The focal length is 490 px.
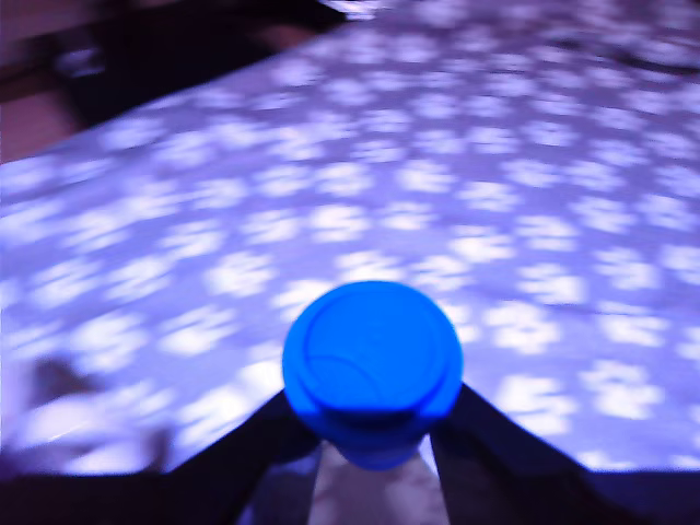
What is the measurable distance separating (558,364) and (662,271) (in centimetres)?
9.8

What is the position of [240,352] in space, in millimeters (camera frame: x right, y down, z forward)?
(-57, 43, 250)

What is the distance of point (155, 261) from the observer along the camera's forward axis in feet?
0.953

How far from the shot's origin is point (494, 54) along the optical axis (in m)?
0.452

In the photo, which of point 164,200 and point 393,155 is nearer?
point 164,200

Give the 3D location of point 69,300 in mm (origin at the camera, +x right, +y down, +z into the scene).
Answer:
(-155, 18, 272)

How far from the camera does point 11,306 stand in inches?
10.58

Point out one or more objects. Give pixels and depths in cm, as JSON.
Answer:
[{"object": "blue capsule", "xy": [372, 366], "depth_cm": 8.9}]

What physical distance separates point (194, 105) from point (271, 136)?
0.205ft

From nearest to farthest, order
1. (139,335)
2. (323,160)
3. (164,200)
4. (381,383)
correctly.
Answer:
1. (381,383)
2. (139,335)
3. (164,200)
4. (323,160)

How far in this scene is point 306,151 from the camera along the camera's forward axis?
14.09 inches

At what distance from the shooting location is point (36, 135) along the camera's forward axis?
14.82 inches

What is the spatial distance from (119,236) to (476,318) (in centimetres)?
21.7

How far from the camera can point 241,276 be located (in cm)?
28.4

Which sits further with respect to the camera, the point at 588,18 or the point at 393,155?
the point at 588,18

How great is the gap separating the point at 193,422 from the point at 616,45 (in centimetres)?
46.1

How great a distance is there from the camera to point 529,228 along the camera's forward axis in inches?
12.28

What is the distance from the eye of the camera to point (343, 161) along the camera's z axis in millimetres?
352
